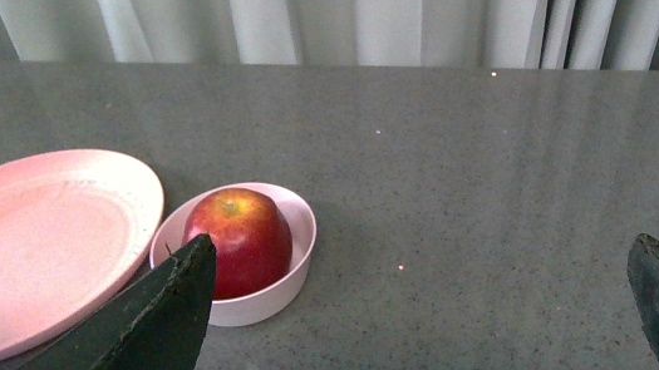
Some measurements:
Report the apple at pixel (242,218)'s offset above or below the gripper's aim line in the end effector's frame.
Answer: You'd move 15.6 cm down.
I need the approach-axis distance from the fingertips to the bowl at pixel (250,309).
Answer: About 16.6 cm along the axis.
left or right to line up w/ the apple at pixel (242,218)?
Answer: Left, I think.
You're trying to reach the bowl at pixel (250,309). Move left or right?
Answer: My answer: left.
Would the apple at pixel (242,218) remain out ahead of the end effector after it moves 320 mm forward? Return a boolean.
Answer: false
